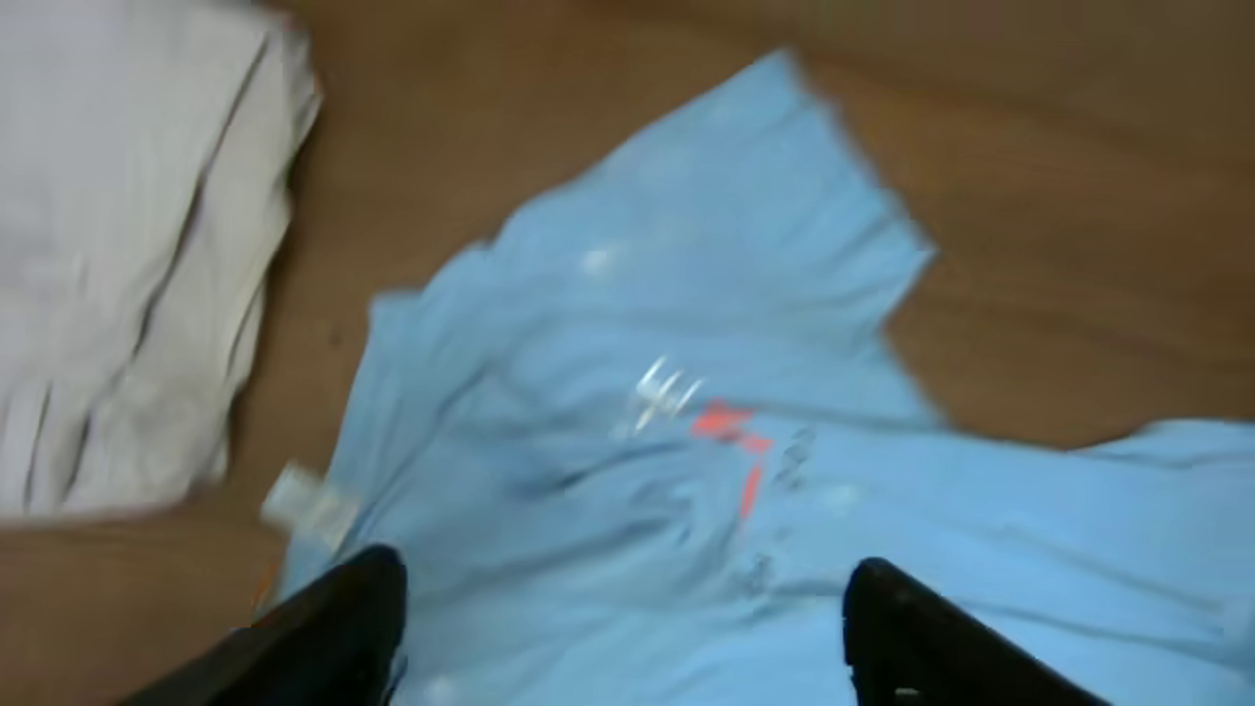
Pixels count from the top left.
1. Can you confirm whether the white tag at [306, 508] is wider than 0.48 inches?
Yes.
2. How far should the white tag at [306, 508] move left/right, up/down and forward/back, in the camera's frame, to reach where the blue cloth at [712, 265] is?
Right 9.1 inches, then up 5.6 inches, then forward 2.4 inches.
